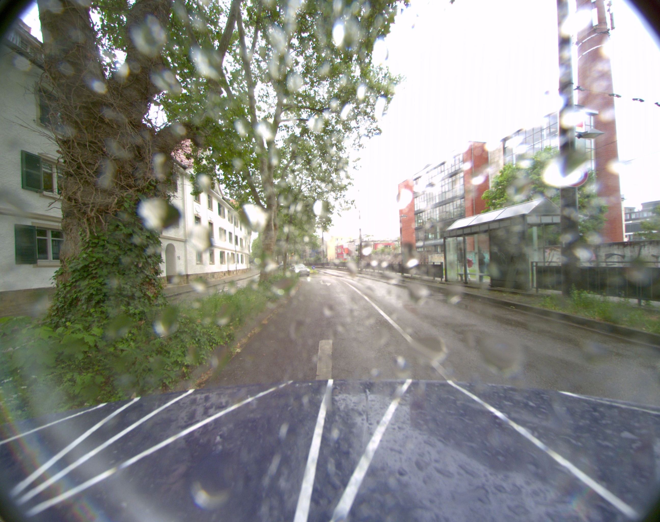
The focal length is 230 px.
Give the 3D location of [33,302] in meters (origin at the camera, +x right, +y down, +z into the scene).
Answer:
(-11.81, 1.54, 9.20)

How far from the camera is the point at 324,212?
1878 cm

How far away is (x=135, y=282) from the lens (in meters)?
3.18

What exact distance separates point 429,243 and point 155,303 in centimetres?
4396

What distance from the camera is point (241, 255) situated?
40.4 meters

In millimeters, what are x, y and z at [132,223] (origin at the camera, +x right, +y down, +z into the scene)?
(-2689, -541, 3138)

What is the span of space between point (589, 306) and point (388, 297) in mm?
5890

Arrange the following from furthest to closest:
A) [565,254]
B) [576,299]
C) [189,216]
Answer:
[189,216] > [565,254] > [576,299]

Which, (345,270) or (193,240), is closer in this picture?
(193,240)

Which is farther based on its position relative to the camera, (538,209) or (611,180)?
(611,180)

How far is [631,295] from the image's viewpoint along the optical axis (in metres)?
5.32

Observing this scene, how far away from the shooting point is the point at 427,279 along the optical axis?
1430 centimetres

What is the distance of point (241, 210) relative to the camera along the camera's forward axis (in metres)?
19.5

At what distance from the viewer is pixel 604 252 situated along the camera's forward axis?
41.4 ft

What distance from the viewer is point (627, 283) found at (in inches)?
213

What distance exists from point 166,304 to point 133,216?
1341 mm

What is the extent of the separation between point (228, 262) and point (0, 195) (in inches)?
947

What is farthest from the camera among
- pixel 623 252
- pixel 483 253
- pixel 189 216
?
pixel 189 216

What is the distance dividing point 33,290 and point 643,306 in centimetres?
1934

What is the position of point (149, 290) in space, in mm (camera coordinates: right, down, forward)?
(-2649, 392, 3371)

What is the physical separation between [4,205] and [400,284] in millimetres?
18441

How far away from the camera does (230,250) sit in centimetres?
3256

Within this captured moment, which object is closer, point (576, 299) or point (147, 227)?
point (147, 227)
